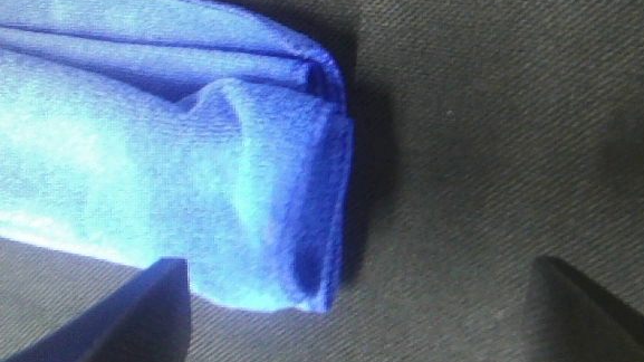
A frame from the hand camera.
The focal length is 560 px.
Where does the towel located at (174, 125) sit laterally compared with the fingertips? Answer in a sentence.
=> That's 53mm to the left.
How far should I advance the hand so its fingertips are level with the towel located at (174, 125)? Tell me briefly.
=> About 59mm, forward only.
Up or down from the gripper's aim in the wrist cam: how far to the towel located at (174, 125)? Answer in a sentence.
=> You need 20mm up.
